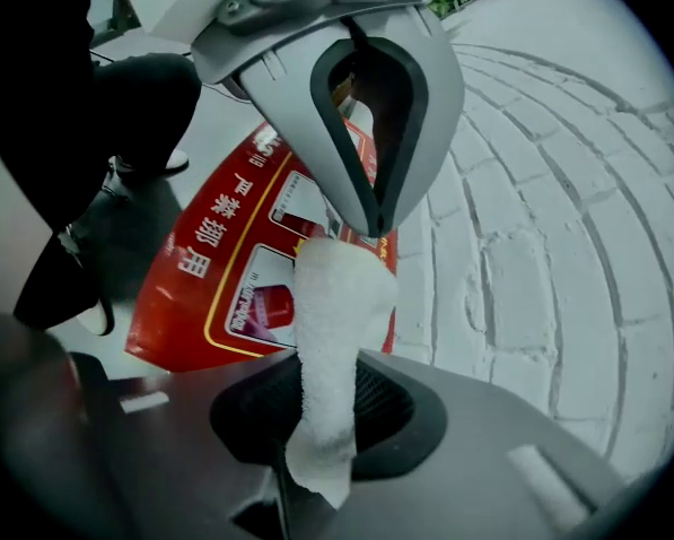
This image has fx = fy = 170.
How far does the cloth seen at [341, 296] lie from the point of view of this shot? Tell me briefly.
Measured from the camera, the cloth seen at [341, 296] is 9.3 cm away.
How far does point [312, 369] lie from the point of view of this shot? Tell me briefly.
Measured from the camera, point [312, 369] is 8.1 cm away.
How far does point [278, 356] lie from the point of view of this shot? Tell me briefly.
Measured from the camera, point [278, 356] is 8.9 cm away.
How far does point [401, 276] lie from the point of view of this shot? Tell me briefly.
Measured from the camera, point [401, 276] is 24.7 cm away.
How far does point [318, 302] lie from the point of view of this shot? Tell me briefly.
Measured from the camera, point [318, 302] is 9.1 cm away.
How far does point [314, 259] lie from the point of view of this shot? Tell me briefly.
Measured from the camera, point [314, 259] is 9.8 cm away.
